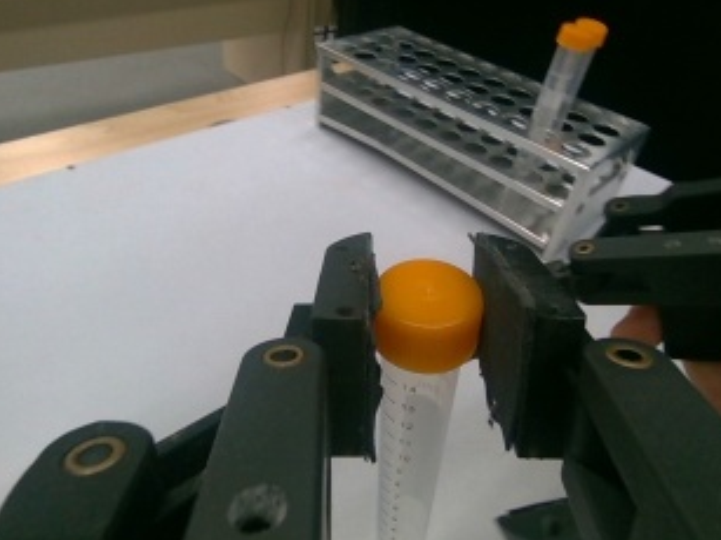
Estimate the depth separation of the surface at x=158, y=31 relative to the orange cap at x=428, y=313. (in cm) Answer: About 133.8 centimeters
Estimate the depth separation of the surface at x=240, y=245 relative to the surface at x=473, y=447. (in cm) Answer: About 9.4 centimeters
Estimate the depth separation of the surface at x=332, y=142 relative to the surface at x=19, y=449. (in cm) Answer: About 22.6 centimeters
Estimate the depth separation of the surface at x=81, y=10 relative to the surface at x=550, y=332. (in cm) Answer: About 121.9 centimeters
